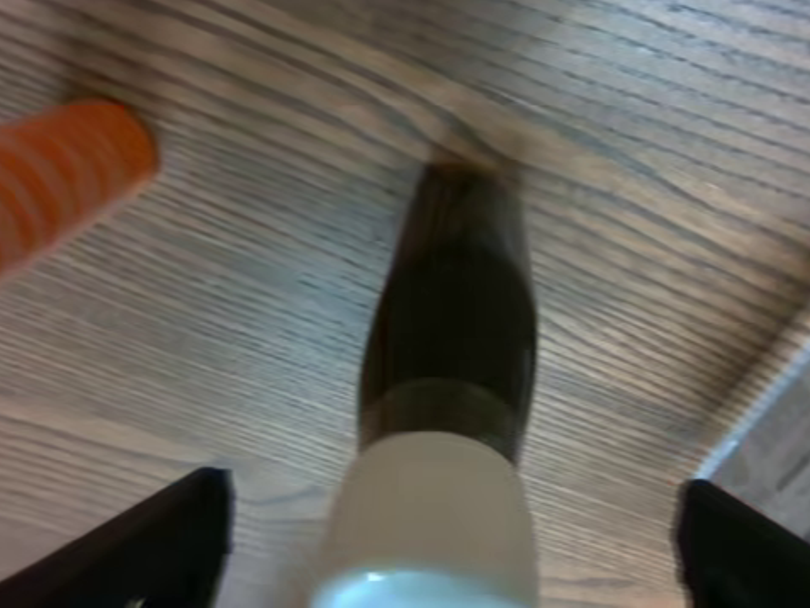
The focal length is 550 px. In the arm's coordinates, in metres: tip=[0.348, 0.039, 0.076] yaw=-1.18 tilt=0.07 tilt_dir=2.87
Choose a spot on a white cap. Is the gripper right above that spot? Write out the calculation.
White cap: at (430, 513)
Going straight down, the gripper lands at: (462, 281)
Gap right in the picture ~ -0.001 m
Gap up in the picture ~ 0.022 m, ignoring height (the point only appears below the landing spot because of the viewpoint)
Picture right, in the arm's axes = (cos(yaw), sin(yaw)) = (cos(-1.18), sin(-1.18)) = (0.381, -0.925)
Picture up, in the arm's axes = (-sin(yaw), cos(yaw)) = (0.925, 0.381)
Move = gap right * picture right + gap up * picture up = -0.001 * (0.381, -0.925) + 0.022 * (0.925, 0.381) = (0.020, 0.009) m
Target = tip + move = (0.348, 0.039) + (0.020, 0.009) = (0.368, 0.048) m
Distance to move = sqrt(0.020**2 + 0.009**2) = 0.022 m
Lined up (within 0.02 m)? 0.022 >= 0.02, so no
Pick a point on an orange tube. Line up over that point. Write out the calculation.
Orange tube: at (17, 191)
Going straight down, the gripper lands at: (462, 281)
Gap right in the picture ~ -0.088 m
Gap up in the picture ~ 0.041 m
Picture right, in the arm's axes = (cos(yaw), sin(yaw)) = (cos(-1.18), sin(-1.18)) = (0.381, -0.925)
Picture up, in the arm's axes = (-sin(yaw), cos(yaw)) = (0.925, 0.381)
Move = gap right * picture right + gap up * picture up = -0.088 * (0.381, -0.925) + 0.041 * (0.925, 0.381) = (0.004, 0.097) m
Target = tip + move = (0.348, 0.039) + (0.004, 0.097) = (0.352, 0.136) m
Distance to move = sqrt(0.004**2 + 0.097**2) = 0.097 m
Lined up before the move (within 0.02 m)? 0.097 >= 0.02, so no
